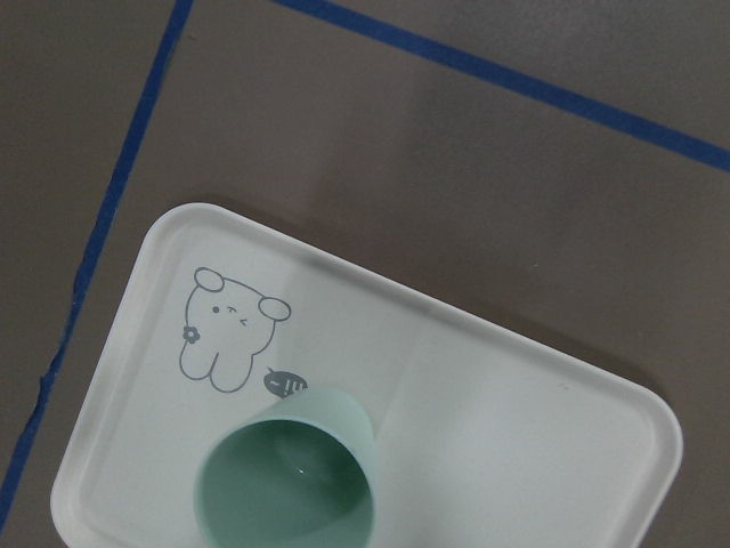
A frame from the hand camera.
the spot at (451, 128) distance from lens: 283 mm
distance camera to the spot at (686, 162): 271 mm
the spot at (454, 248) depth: 286 mm
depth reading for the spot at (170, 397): 307 mm
